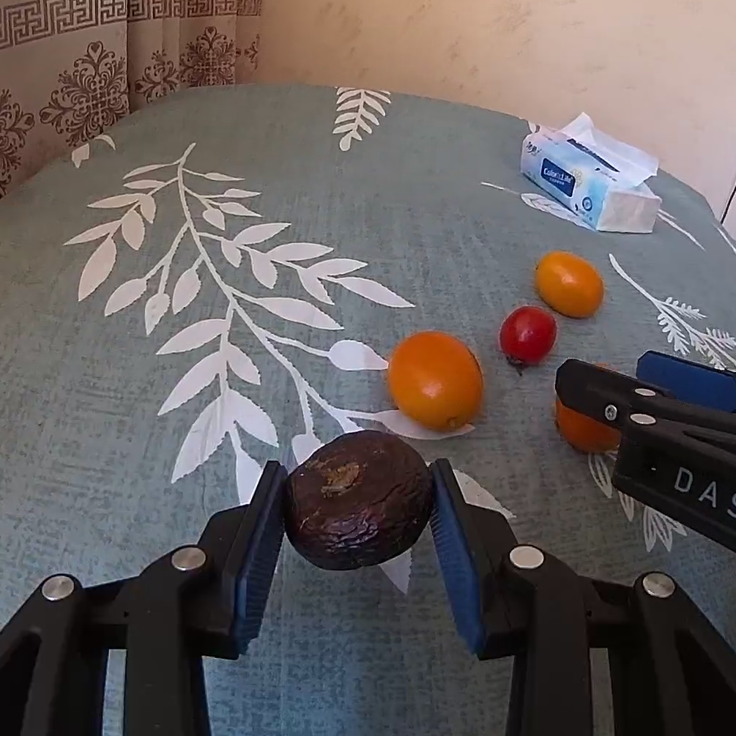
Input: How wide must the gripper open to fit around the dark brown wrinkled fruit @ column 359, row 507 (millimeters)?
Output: 37
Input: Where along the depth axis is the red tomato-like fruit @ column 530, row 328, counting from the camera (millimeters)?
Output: 203
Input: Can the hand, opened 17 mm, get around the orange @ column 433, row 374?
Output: No
